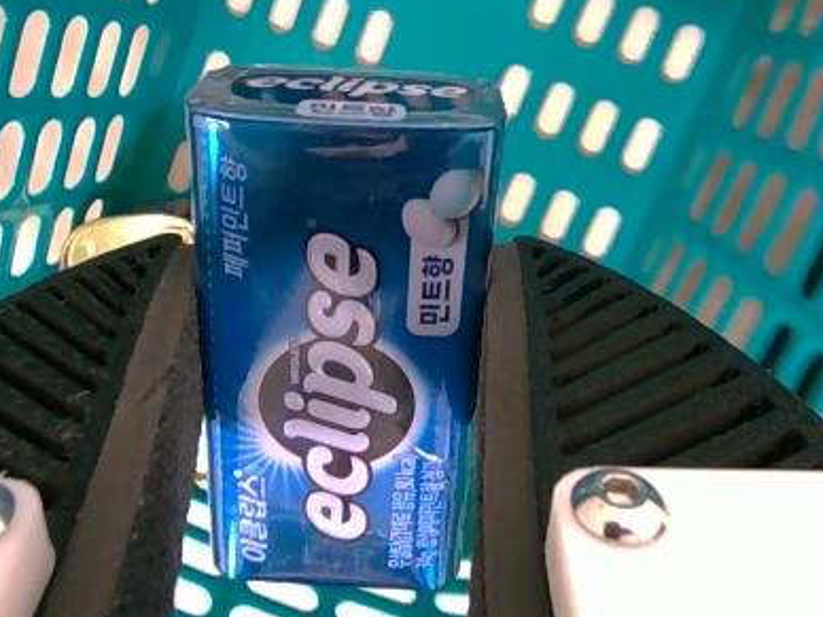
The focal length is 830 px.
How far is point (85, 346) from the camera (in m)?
0.098
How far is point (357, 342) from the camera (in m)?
0.112
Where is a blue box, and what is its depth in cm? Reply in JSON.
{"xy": [342, 183], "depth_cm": 10.4}
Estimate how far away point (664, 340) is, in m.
0.099
